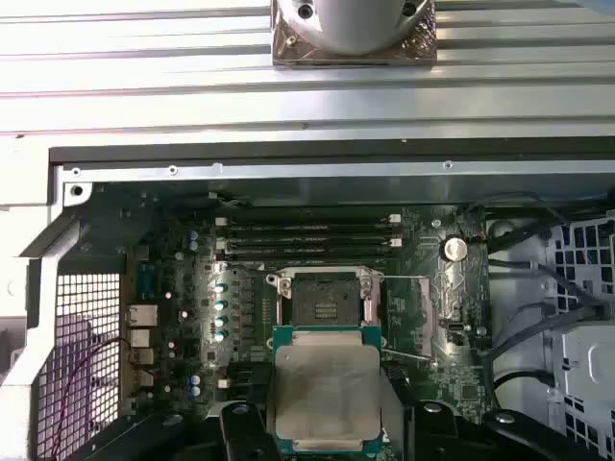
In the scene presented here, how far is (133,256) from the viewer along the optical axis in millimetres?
313

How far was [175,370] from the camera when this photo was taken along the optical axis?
32.7cm

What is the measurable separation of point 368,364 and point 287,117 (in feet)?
0.912

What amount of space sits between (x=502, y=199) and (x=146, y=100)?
34.5cm

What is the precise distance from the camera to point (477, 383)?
0.324m

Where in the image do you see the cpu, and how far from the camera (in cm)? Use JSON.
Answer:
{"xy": [327, 389], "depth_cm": 15.3}

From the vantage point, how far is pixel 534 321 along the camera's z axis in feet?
1.113

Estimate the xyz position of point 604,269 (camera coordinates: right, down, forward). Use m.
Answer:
(0.222, 0.026, 0.279)

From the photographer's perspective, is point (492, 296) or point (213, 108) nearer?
point (492, 296)

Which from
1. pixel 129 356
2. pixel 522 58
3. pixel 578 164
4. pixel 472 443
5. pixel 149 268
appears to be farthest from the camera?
pixel 522 58

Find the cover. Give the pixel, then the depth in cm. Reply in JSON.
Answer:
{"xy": [408, 305], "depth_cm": 33.0}

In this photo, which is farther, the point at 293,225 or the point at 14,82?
the point at 14,82

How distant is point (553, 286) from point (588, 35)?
246mm

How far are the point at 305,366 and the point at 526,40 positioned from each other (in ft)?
1.273

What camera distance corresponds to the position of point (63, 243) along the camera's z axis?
20.6 centimetres

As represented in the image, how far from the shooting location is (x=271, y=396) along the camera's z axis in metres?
0.139

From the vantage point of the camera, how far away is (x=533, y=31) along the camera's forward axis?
36.7 centimetres

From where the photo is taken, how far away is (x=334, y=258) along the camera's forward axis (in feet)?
1.093

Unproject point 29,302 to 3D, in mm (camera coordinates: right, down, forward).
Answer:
(-149, 36, 203)
